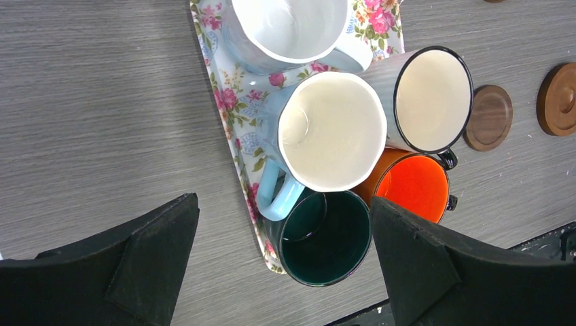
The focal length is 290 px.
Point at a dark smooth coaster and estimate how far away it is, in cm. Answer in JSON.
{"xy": [492, 112], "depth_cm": 39.9}
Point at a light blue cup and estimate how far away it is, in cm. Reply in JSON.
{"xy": [320, 119], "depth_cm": 27.1}
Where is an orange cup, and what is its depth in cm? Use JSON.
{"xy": [407, 179], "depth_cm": 30.6}
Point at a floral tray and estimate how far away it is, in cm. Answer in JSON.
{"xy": [240, 87], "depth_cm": 28.6}
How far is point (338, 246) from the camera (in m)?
0.290
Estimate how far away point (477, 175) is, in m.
0.418
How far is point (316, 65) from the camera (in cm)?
30.6
